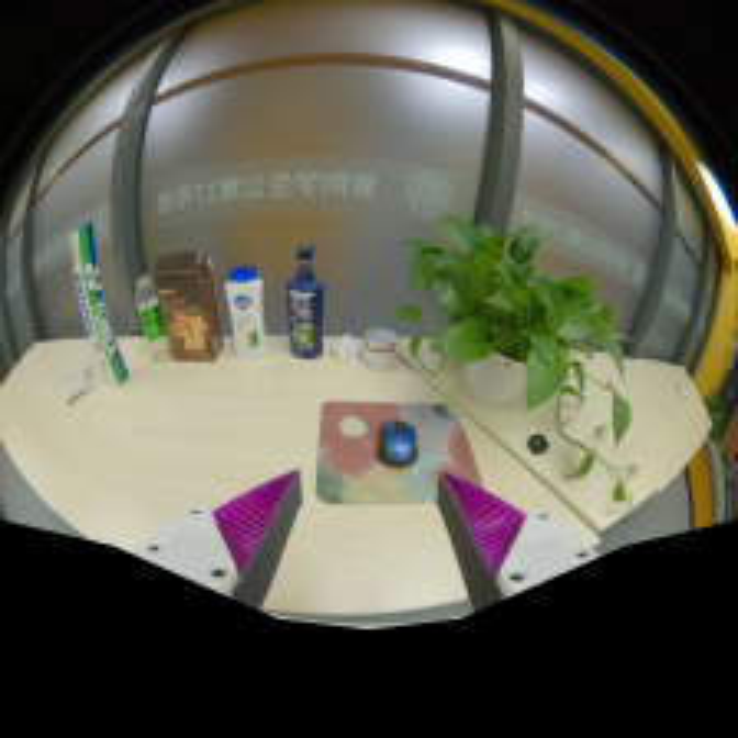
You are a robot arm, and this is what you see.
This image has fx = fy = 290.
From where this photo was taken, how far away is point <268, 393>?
530 mm
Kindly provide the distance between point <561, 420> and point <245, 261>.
856 mm
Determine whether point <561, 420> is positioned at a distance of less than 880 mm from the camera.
yes
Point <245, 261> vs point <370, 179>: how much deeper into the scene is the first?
88 mm
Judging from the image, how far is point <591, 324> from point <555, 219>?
453 mm
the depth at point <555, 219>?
617 mm
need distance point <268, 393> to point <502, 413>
472 mm
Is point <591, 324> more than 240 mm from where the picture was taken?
yes
